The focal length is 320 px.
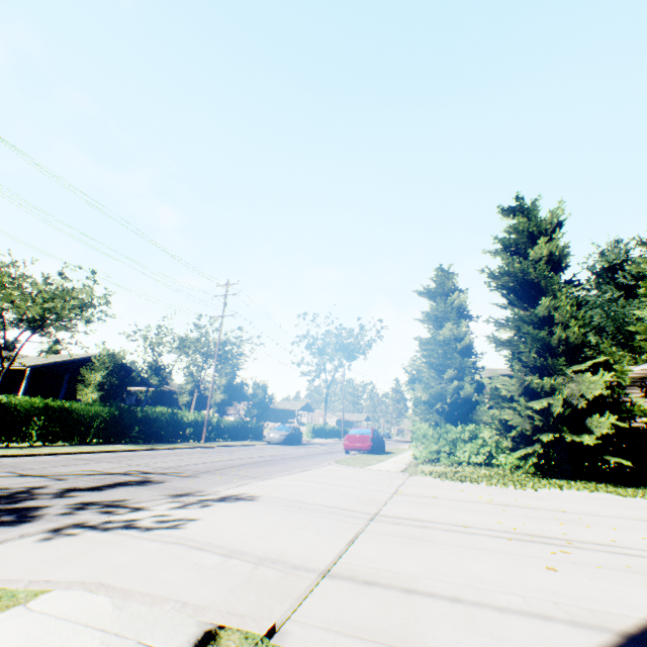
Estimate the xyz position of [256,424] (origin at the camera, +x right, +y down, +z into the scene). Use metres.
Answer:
(-6.59, 9.86, 31.70)

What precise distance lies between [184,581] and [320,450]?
20.4 m

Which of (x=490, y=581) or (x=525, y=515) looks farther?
(x=525, y=515)

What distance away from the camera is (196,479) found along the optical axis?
8078 millimetres

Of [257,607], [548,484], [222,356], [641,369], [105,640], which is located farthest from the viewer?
[222,356]

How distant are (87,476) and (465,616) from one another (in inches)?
341

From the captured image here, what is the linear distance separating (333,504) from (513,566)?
10.3ft

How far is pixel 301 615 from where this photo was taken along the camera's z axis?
247 centimetres

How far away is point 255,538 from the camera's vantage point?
13.0 ft

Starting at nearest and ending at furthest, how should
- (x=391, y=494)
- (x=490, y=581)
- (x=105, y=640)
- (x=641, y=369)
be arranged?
(x=105, y=640) < (x=490, y=581) < (x=391, y=494) < (x=641, y=369)

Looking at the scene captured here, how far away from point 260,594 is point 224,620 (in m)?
0.57

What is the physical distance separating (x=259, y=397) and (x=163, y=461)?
24981 millimetres

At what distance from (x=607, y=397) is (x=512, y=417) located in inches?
119

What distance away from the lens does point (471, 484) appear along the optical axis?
9.67 meters

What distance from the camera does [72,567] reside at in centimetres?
293

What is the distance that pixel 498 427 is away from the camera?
12.6 meters

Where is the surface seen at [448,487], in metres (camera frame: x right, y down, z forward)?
(3.43, 4.51, 8.88)

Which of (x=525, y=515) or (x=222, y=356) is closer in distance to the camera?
(x=525, y=515)

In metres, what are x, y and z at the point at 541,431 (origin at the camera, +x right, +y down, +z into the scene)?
(7.93, 3.92, 11.78)

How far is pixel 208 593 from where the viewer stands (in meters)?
2.65

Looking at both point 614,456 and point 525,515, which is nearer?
point 525,515

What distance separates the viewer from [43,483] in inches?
263

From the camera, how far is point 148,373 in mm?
42188
